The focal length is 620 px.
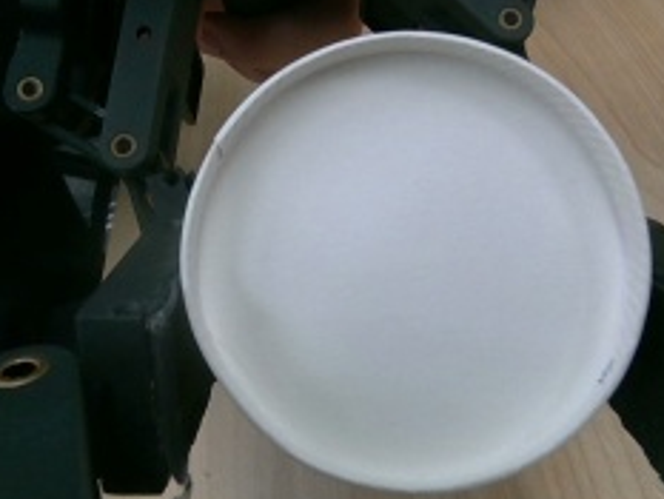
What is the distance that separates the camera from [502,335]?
3.02 inches

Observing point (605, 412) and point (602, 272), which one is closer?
point (602, 272)

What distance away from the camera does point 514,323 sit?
7.7cm

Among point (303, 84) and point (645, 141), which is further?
point (645, 141)

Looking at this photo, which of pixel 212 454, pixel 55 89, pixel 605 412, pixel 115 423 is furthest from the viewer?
pixel 212 454

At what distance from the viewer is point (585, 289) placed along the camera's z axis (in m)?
0.077

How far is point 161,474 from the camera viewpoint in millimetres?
74

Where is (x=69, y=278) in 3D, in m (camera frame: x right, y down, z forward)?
(-0.183, 0.019, 0.437)

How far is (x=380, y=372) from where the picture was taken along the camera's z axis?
0.077m

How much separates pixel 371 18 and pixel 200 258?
0.109 meters

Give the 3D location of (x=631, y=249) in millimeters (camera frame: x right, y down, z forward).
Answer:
(37, 0, 76)

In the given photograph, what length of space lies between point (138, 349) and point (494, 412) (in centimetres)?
4.3

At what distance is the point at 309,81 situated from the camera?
80mm

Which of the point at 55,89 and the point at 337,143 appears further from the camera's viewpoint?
the point at 55,89

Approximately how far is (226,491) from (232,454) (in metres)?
0.013

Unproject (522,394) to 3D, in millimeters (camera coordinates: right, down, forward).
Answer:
(23, 18, 76)

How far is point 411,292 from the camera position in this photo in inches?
3.07

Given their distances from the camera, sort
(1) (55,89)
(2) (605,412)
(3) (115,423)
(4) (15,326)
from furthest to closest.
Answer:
(4) (15,326)
(2) (605,412)
(1) (55,89)
(3) (115,423)

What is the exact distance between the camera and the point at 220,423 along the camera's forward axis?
0.241 m

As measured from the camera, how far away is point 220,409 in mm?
245

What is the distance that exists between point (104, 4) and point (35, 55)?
24mm
